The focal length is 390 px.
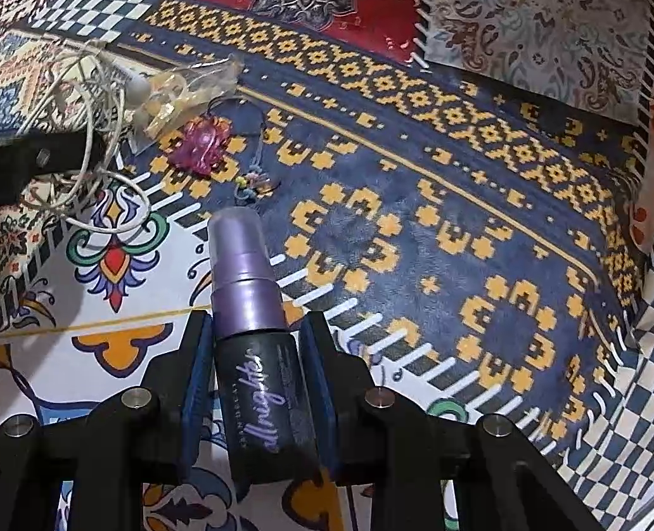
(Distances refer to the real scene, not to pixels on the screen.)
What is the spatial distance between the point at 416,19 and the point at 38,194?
24.3 centimetres

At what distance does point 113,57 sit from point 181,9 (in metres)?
0.053

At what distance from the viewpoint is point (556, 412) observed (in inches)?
4.76

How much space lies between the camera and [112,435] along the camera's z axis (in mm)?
62

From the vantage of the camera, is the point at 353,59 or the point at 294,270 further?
the point at 353,59

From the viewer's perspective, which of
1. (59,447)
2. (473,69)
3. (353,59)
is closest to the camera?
(59,447)

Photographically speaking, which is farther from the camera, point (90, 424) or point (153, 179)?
point (153, 179)

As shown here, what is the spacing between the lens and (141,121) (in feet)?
0.527

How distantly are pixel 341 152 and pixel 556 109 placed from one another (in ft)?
0.480

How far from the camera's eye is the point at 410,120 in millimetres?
159

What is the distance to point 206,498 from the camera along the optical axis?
11.2 cm

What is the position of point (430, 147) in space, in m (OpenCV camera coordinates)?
(0.045, -0.048, 0.155)

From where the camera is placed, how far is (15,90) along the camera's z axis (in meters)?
0.178

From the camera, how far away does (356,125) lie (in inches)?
6.24

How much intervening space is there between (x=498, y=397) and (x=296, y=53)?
175mm

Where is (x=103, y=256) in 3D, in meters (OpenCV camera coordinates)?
(-0.089, -0.002, 0.140)

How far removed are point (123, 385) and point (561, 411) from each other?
0.533 feet

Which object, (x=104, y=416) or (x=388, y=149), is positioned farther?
(x=388, y=149)

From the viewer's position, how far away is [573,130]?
0.190 meters

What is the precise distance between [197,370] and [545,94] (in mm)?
227

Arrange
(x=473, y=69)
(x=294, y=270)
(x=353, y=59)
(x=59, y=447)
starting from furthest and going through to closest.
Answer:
(x=473, y=69) > (x=353, y=59) > (x=294, y=270) > (x=59, y=447)

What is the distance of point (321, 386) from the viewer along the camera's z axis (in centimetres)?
9.1

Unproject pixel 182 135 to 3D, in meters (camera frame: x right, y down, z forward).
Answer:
(-0.063, -0.058, 0.157)
